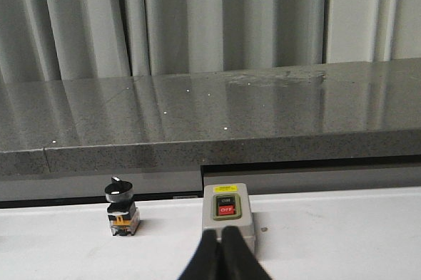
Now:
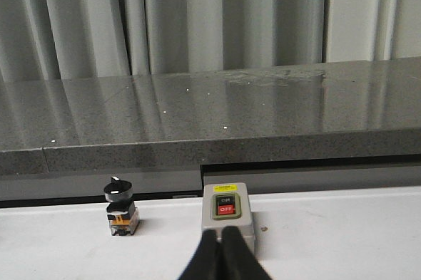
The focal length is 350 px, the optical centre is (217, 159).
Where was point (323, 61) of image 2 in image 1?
[323, 62]
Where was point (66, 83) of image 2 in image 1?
[66, 84]
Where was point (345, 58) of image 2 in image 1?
[345, 58]
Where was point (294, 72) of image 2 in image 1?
[294, 73]
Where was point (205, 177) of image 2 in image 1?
[205, 178]
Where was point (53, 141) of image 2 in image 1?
[54, 142]
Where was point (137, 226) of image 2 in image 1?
[137, 227]
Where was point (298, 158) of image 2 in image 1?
[298, 159]
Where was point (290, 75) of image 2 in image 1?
[290, 76]
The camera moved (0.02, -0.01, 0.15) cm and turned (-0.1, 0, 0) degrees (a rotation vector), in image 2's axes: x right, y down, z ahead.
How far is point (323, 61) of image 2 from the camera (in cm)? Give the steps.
Same point in image 1: (323, 62)
Lens distortion: small
Without the rotation = (323, 62) rotated by (0.1, 0, 0) degrees = (323, 61)
Parallax in x = 323 - 323 = 0 px, too small to triangulate
Estimated depth: about 108.1 cm
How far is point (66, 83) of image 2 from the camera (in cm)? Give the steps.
Same point in image 1: (66, 84)
Lens distortion: small
Without the rotation = (66, 84) rotated by (0.1, 0, 0) degrees = (66, 83)
Parallax in x = 66 - 66 = 0 px, too small to triangulate
Estimated depth: about 101.9 cm
